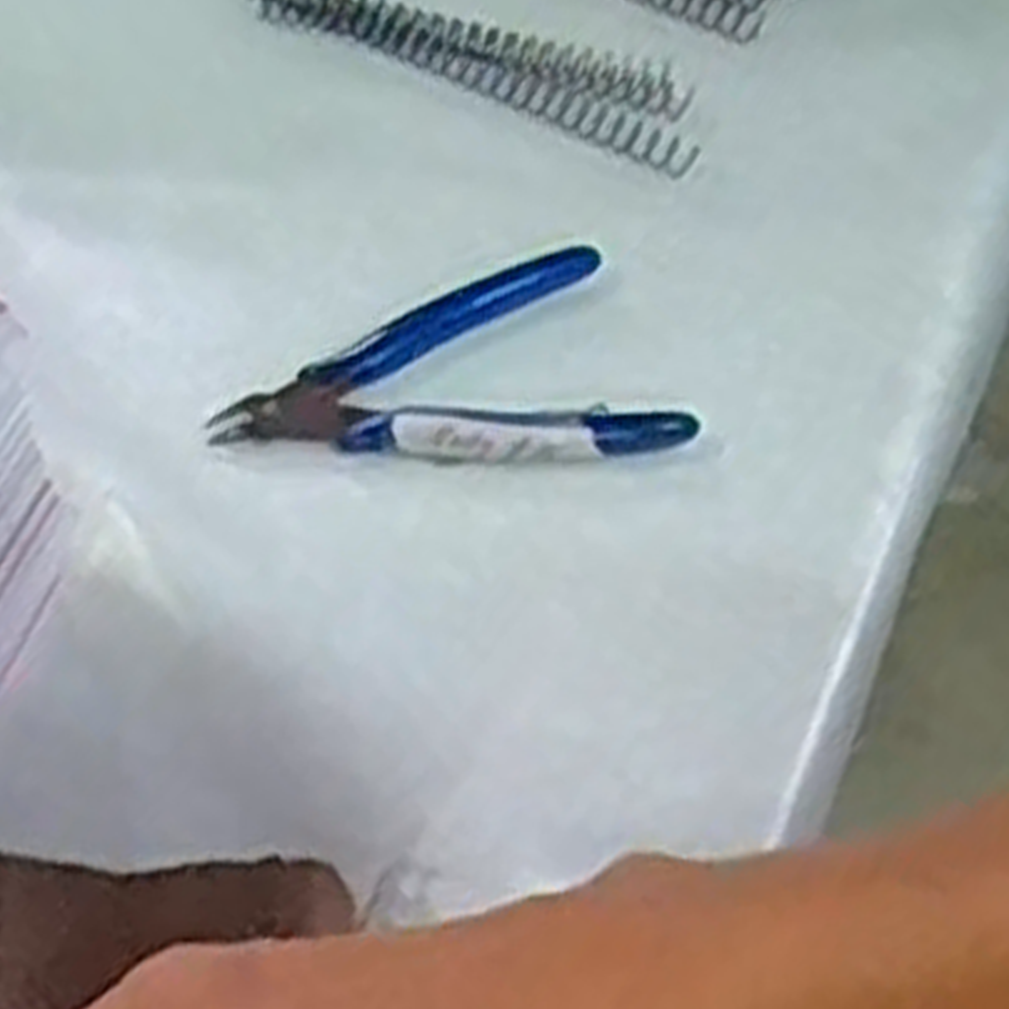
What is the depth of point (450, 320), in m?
0.50
